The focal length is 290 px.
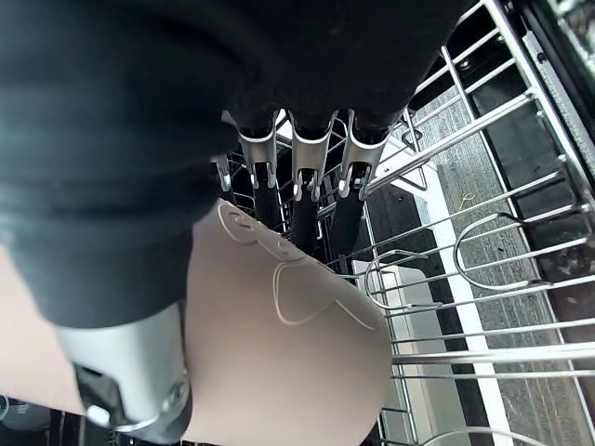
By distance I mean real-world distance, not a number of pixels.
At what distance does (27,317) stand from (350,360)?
3.93 inches

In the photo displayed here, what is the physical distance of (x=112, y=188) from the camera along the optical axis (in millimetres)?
48

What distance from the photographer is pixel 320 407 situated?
107 mm

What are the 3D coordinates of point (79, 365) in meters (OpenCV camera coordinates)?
(-0.045, 0.029, 0.065)

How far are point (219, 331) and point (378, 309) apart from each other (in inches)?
2.87

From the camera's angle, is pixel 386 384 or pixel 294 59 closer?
pixel 294 59

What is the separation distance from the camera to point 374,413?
111 mm

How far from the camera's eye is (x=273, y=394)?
100mm

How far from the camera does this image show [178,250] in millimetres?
63

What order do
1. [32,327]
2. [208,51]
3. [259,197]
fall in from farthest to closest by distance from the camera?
1. [259,197]
2. [32,327]
3. [208,51]

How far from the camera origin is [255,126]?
11.6 cm

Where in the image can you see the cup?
(280, 353)

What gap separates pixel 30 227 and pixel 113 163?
0.018 metres

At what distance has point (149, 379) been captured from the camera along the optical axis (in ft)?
0.233

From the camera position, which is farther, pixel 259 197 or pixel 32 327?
pixel 259 197

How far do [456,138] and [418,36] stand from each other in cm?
21.6

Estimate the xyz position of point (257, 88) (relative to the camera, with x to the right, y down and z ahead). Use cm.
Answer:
(-0.6, -3.5, 7.0)

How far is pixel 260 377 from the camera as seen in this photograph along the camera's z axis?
0.320 ft
